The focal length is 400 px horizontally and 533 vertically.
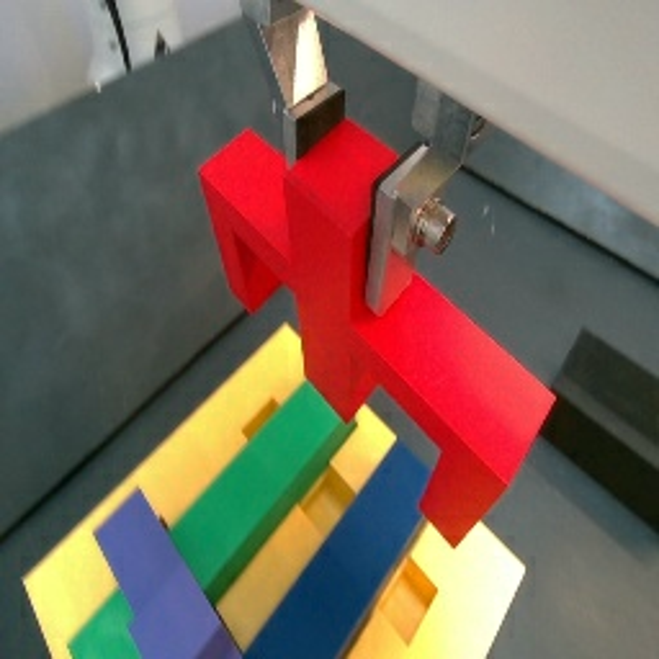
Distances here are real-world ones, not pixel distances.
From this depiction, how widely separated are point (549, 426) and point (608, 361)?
79 millimetres

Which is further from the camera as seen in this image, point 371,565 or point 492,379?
point 371,565

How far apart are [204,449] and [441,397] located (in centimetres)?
22.0

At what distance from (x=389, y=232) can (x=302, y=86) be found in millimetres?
48

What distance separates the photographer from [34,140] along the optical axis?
0.34m

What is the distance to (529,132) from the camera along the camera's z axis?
66mm

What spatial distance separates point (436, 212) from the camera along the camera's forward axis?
0.11 metres

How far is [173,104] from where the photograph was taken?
1.317 ft

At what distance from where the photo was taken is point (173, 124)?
401mm

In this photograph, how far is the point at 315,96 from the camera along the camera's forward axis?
13.1cm

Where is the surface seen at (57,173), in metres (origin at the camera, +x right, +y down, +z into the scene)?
(-0.230, -0.104, 0.347)

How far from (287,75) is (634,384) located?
0.39 m

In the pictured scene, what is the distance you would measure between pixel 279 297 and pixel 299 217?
32.6cm

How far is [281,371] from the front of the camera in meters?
0.34

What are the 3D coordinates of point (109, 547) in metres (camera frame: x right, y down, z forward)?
(-0.119, 0.091, 0.225)

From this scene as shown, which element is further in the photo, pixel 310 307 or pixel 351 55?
pixel 351 55

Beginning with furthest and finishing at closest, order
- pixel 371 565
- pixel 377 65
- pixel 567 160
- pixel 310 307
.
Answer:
pixel 377 65 → pixel 371 565 → pixel 310 307 → pixel 567 160

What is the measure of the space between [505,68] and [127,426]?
39.1 cm

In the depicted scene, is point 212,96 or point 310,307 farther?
point 212,96

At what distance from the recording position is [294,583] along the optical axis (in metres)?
0.23

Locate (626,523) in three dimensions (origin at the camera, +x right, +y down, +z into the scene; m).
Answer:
(0.249, 0.117, 0.326)

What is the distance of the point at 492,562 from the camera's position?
0.26 meters

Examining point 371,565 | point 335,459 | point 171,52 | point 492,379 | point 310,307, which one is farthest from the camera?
point 171,52
